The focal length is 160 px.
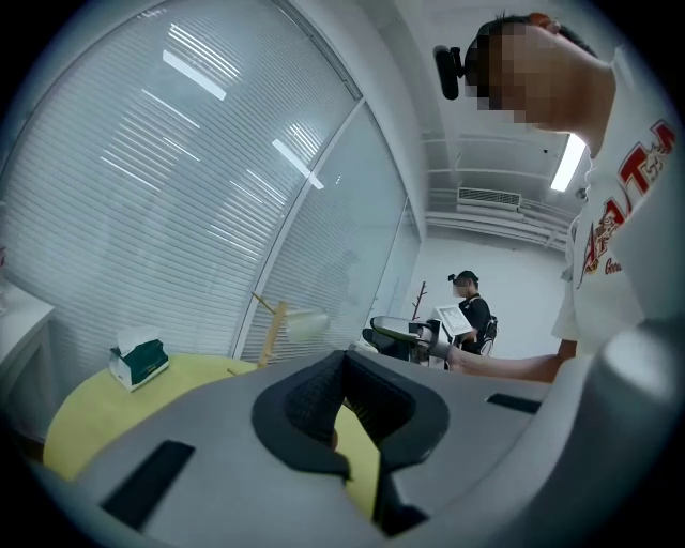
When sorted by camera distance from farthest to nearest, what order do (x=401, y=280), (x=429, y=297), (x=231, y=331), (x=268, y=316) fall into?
1. (x=429, y=297)
2. (x=401, y=280)
3. (x=268, y=316)
4. (x=231, y=331)

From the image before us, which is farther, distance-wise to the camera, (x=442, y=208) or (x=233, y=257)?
(x=442, y=208)

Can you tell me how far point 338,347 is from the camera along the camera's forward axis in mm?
1197

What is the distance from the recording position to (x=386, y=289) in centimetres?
164.9

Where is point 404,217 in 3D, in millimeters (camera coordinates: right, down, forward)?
(655, -593, 1623)

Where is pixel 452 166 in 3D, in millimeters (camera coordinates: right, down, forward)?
(1515, -1483, 1749)

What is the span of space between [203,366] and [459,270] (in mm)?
2871

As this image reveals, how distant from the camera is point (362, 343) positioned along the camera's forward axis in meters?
1.405

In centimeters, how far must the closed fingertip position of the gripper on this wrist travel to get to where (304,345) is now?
90.3

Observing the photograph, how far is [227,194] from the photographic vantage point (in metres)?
0.451

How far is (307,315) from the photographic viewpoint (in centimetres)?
35.6

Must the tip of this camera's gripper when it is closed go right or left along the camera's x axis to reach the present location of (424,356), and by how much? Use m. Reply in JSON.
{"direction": "right", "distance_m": 0.128}

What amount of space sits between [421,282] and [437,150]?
6.235 ft

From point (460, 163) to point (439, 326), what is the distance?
262.9cm

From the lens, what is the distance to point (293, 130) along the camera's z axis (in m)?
0.550

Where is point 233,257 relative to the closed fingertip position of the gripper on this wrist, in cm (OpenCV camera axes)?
(-40.8, -11.1, 41.7)

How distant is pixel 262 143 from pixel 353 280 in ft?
3.084

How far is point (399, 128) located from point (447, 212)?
1.516 m

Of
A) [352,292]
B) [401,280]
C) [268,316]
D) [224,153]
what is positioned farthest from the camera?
[401,280]

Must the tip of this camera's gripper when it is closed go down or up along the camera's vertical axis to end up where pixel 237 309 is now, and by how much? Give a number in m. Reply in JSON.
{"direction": "down", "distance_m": 0.094}

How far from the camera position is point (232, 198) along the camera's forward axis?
47.1 cm

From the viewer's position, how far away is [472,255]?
2.126 metres

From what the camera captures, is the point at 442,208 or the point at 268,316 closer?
the point at 268,316

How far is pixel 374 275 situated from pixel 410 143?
1.472m

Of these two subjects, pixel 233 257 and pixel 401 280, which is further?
pixel 401 280

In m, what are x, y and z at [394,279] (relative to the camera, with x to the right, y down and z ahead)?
(0.576, 0.078, 1.761)

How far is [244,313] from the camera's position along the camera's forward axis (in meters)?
0.591
